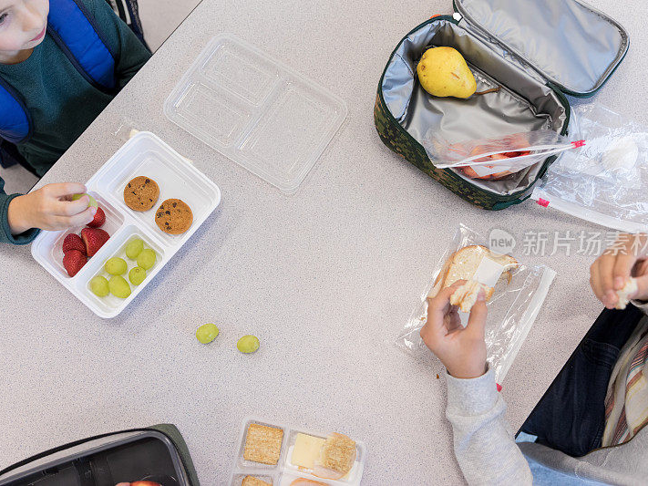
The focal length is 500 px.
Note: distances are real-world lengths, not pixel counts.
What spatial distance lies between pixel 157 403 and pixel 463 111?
2.45ft

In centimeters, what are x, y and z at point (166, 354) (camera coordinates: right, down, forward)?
(-27, 19, 85)

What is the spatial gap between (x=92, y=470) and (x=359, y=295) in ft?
1.60

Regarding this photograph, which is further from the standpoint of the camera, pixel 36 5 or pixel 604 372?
pixel 604 372

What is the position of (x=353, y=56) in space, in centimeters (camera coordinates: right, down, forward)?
(6, -36, 97)

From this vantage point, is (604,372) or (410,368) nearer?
(410,368)

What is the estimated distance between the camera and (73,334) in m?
0.85

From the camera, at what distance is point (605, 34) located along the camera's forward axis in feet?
3.05

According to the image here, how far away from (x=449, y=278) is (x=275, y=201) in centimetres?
34

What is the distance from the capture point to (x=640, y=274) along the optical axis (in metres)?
0.80

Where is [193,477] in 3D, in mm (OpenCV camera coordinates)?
(-188, 339, 720)

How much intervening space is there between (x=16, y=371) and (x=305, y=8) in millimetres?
845

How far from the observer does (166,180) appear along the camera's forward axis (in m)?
0.91

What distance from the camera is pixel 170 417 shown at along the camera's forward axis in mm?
826

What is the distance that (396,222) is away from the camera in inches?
35.3

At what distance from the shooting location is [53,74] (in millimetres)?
956

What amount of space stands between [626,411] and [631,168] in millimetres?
438

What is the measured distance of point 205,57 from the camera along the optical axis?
96 cm

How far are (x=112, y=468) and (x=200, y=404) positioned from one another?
155mm

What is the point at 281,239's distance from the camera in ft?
2.93
